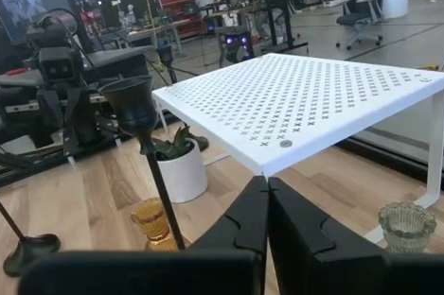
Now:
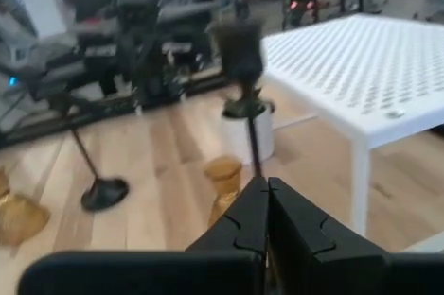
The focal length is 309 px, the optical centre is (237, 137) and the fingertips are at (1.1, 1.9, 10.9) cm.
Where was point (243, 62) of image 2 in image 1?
[134, 116]
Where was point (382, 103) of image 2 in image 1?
[278, 134]
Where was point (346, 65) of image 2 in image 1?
[254, 101]
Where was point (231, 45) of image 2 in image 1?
[122, 102]
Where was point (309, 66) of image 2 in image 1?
[222, 104]
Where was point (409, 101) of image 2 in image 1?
[300, 130]
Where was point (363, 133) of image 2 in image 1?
[258, 164]
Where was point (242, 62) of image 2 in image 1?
[133, 116]
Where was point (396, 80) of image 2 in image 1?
[293, 112]
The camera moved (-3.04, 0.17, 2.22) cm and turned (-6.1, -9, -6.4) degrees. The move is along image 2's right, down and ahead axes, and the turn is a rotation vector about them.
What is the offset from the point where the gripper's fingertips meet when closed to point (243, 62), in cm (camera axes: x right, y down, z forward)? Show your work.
In image 1: (134, 116)
Lens distortion: small
Corrected for the turn = (134, 116) rotated by (6.1, 9, 6.4) degrees = (189, 76)
Disparity in x = 189 - 243 = -54 px
Pixels from centre = 189 - 237 = -48 px
Depth = (focal length * move right - pixels from centre * move ahead) / disparity = (309 * (-3.04) - (-48) * 2.22) / (-54) = (-939.36 - (-106.56)) / (-54) = -832.8 / (-54) = 15.4 cm
Right of the camera = (x - centre x) * depth / focal length = (243 - 237) * 15.4 / 309 = 0.3 cm
Down from the camera = (y - centre y) * depth / focal length = (62 - 137) * 15.4 / 309 = -3.7 cm
From the fingertips = (right, down, depth) - fingertips = (0.3, -3.7, 15.4) - (1.1, 1.9, 10.9) = (-0.8, -5.6, 4.5) cm
Between the fingers? no
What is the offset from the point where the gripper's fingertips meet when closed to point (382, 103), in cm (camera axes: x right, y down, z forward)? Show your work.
In image 1: (278, 134)
Lens distortion: small
Corrected for the turn = (278, 134) rotated by (6.1, 9, 6.4) degrees = (331, 108)
Disparity in x = 331 - 382 = -51 px
Pixels from centre = 331 - 237 = 94 px
Depth = (focal length * move right - pixels from centre * move ahead) / disparity = (309 * (-3.04) - 94 * 2.22) / (-51) = (-939.36 - 208.68) / (-51) = -1148.04 / (-51) = 22.5 cm
Right of the camera = (x - centre x) * depth / focal length = (382 - 237) * 22.5 / 309 = 10.6 cm
Down from the camera = (y - centre y) * depth / focal length = (103 - 137) * 22.5 / 309 = -2.5 cm
From the fingertips = (right, down, depth) - fingertips = (10.6, -2.5, 22.5) - (1.1, 1.9, 10.9) = (9.5, -4.4, 11.6) cm
Between the fingers? no
